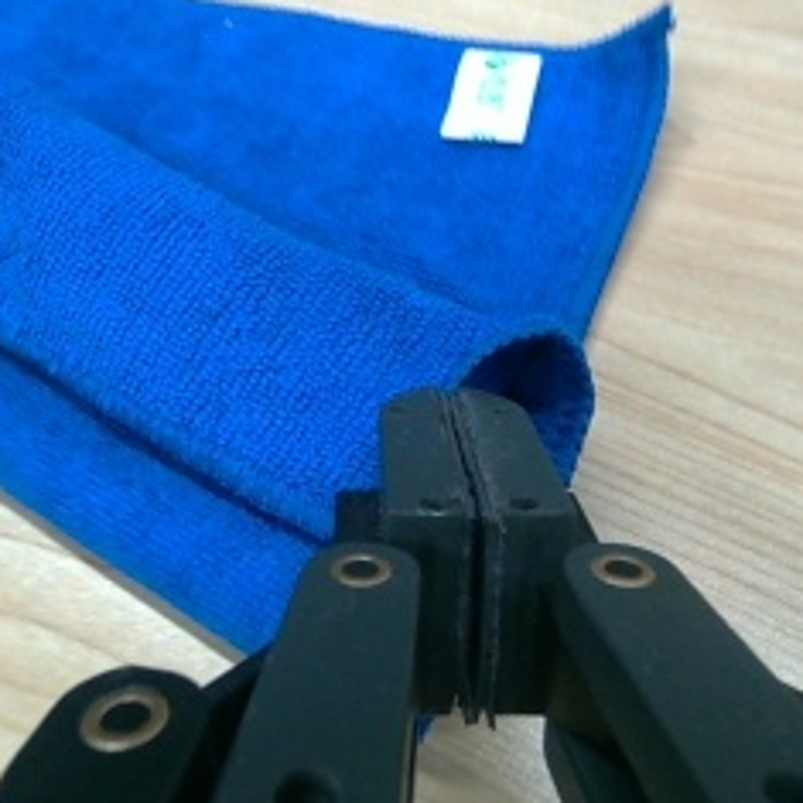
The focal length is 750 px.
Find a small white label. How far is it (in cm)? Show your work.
Location: (490, 104)
Edge pixels: (457, 88), (531, 105)
Size in the image = √((531 - 457)² + (105 - 88)²) = 76 px
True size ≈ 2.0 cm
Distance = focal length × true size / size in the image = 750 × 2.0 / 76 = 19.7 cm
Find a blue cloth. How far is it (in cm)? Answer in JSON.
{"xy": [107, 216], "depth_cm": 15.2}
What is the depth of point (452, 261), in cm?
16.4
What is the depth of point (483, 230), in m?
0.168
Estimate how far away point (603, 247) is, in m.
0.161
